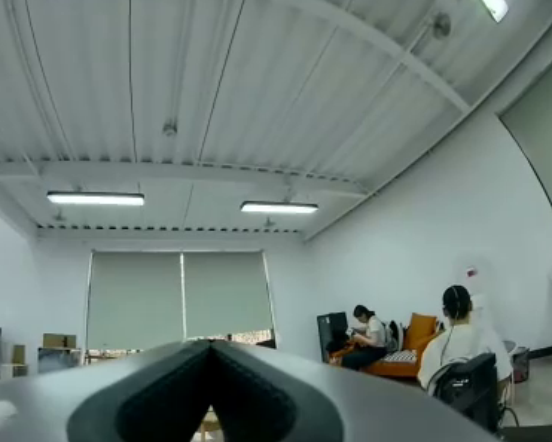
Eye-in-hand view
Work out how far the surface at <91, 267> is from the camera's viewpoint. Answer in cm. about 297.6 cm
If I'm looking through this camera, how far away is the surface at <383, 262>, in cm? about 347.1 cm
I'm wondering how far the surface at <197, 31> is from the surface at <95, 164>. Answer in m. about 1.661 m
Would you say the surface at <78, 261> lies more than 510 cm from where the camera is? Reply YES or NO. NO
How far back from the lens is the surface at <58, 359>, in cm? about 172.2 cm
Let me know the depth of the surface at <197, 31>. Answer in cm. about 119.1 cm
